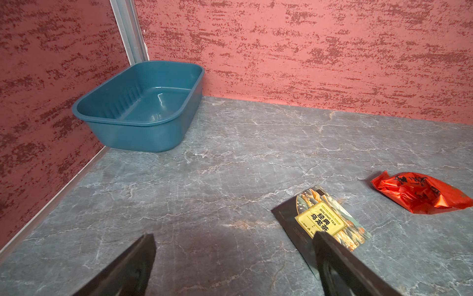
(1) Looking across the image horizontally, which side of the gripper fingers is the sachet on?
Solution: Right.
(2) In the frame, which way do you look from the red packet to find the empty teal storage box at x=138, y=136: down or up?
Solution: Up.
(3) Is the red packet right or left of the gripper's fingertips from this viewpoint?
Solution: Right.
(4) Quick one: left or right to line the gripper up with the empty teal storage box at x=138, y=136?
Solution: Left.
